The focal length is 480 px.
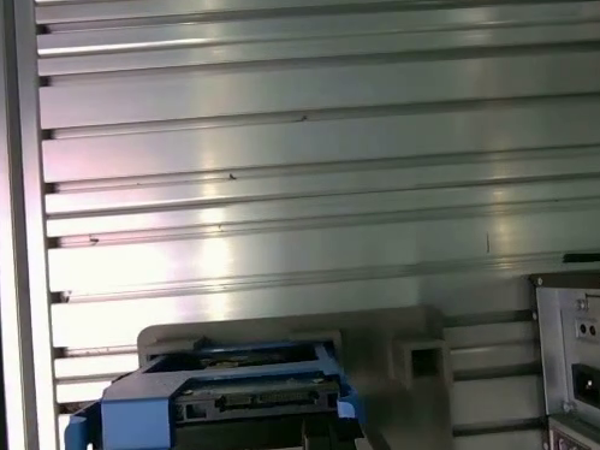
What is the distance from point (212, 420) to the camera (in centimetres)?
18.6

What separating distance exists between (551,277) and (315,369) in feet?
0.636

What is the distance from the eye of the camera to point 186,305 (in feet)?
1.126

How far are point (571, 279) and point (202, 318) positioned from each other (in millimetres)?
248

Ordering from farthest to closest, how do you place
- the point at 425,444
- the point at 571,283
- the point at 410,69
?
the point at 410,69 → the point at 425,444 → the point at 571,283

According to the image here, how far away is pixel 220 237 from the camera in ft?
1.146

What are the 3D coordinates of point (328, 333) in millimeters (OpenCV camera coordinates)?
(20, 75, 323)

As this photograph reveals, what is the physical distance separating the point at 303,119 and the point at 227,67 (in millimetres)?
68

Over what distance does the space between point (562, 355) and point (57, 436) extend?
364 millimetres

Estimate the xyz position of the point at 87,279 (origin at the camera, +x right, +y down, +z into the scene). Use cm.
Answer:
(-15.5, 4.0, 34.3)

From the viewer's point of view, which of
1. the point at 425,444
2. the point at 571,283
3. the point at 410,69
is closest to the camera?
the point at 571,283

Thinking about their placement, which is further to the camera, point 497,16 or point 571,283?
point 497,16

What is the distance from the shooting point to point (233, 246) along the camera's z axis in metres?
0.349

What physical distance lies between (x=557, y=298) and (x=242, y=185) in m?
0.240

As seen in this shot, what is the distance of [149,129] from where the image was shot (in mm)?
358

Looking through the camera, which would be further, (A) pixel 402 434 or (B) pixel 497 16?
(B) pixel 497 16

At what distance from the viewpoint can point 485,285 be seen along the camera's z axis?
0.350 metres

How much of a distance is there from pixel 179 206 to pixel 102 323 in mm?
101

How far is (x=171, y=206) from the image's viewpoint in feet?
1.152

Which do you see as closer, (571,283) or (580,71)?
(571,283)

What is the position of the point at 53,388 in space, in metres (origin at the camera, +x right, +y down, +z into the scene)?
(-0.178, 0.117, 0.334)

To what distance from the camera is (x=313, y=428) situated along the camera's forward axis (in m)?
0.142

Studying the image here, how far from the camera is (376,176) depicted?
0.357 meters
